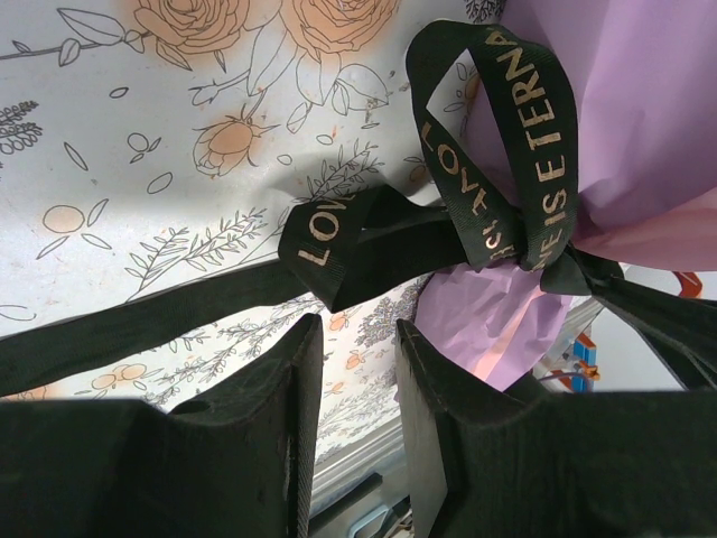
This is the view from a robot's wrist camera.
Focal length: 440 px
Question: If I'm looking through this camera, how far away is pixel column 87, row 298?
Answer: 13.5 centimeters or so.

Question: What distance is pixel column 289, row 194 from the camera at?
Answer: Approximately 15.6 centimeters.

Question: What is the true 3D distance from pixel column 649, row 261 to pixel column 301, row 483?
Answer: Around 16.0 centimeters.

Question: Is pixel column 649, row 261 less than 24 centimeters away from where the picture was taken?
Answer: Yes.

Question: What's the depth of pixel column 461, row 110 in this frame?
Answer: Somewhere near 18.0 centimeters.

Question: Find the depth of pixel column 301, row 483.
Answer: It's 9.0 centimeters away.

